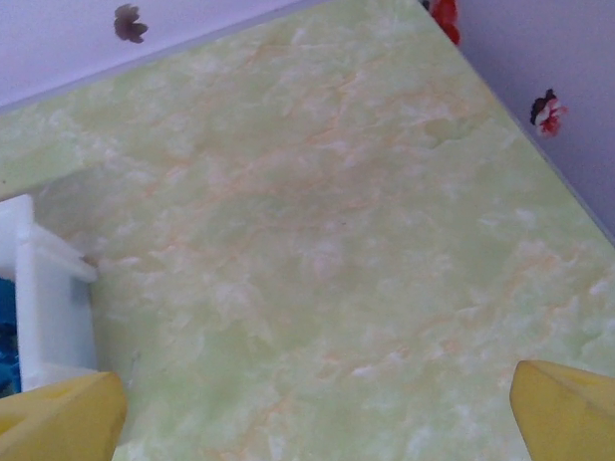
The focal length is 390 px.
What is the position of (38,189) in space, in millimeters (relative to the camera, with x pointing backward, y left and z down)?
(-354, 247, -38)

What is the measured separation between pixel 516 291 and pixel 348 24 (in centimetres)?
31.0

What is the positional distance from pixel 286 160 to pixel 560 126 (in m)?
0.24

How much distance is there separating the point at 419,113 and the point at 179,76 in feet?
0.79

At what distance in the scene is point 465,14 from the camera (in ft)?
1.32

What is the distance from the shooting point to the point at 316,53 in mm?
394

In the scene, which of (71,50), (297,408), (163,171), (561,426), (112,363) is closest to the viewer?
(561,426)

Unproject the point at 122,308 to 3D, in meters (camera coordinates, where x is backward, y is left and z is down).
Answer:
(-0.300, 0.144, 0.060)

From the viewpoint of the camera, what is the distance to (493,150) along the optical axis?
0.33 m

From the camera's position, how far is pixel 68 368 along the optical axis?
232mm

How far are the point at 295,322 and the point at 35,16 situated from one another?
0.37m

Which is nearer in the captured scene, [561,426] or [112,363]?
[561,426]

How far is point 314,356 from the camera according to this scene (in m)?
0.27

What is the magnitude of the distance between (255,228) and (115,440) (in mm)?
234

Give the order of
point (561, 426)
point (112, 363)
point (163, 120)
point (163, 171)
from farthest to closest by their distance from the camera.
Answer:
1. point (163, 120)
2. point (163, 171)
3. point (112, 363)
4. point (561, 426)

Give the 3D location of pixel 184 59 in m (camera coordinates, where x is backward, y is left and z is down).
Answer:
(-0.406, 0.128, -0.180)

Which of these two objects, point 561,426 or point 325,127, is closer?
point 561,426

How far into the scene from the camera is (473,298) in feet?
0.92

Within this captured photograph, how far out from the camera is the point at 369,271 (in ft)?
0.97

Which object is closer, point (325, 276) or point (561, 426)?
point (561, 426)

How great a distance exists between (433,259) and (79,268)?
0.27 m

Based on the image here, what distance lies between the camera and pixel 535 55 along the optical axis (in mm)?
338

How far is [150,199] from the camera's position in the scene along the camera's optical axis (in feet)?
1.11
